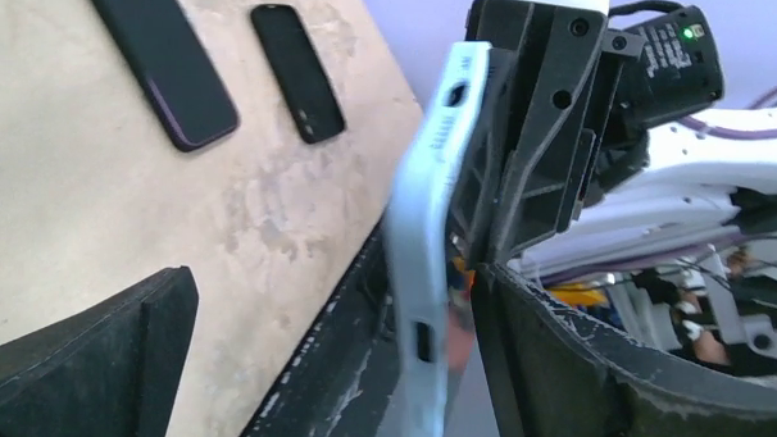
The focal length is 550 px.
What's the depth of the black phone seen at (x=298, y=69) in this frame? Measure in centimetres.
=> Somewhere near 57.7 cm.
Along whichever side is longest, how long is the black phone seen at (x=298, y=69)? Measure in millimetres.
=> It comes to about 151 mm.
